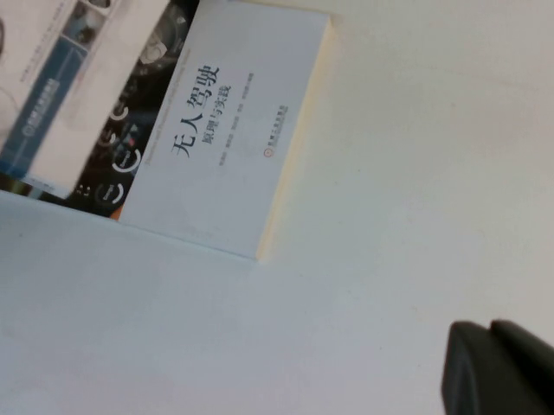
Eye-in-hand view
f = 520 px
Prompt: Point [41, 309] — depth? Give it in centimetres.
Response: I'd estimate 33.9 centimetres.

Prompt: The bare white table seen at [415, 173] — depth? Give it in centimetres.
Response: I'd estimate 34.0 centimetres.

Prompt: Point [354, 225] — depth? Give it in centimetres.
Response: I'd estimate 33.4 centimetres.

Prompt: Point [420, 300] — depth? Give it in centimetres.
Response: I'd estimate 31.6 centimetres.

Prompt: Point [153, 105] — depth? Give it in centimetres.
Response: I'd estimate 37.0 centimetres.

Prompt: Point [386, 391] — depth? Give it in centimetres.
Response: I'd estimate 30.3 centimetres.

